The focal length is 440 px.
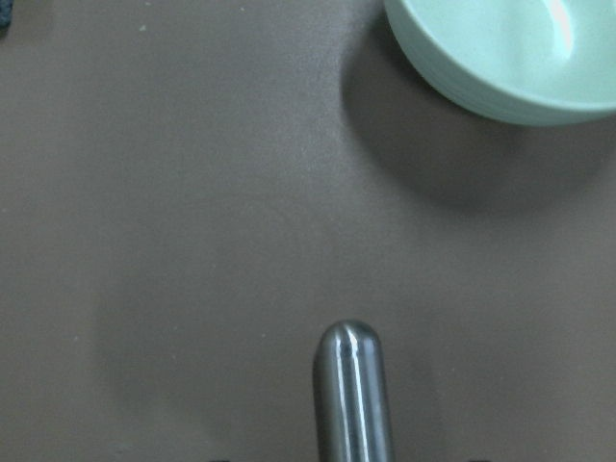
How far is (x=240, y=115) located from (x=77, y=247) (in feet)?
0.295

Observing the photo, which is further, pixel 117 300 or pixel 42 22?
pixel 42 22

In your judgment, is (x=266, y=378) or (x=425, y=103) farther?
(x=425, y=103)

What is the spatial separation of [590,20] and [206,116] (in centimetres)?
17.7

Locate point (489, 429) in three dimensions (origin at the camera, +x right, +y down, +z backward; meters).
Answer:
(0.073, 0.081, -0.180)

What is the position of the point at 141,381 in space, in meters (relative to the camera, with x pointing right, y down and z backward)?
(-0.067, 0.061, -0.179)

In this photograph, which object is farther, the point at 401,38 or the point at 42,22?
the point at 42,22

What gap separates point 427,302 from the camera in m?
0.188

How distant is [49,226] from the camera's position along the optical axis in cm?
18.8

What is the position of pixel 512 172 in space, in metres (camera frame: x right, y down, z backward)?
(0.091, -0.025, -0.200)

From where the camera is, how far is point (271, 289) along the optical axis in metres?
0.187

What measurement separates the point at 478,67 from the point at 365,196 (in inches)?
3.11

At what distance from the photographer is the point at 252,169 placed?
195 millimetres

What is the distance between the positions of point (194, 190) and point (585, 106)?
0.490 feet

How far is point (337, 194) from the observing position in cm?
19.5

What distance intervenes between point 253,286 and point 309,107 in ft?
0.275

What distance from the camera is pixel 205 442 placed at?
17.6cm

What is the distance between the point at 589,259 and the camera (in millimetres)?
194

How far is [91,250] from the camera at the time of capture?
7.37 inches

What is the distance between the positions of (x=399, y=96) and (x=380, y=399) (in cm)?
13.1

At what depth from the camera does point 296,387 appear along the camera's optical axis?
0.592 feet
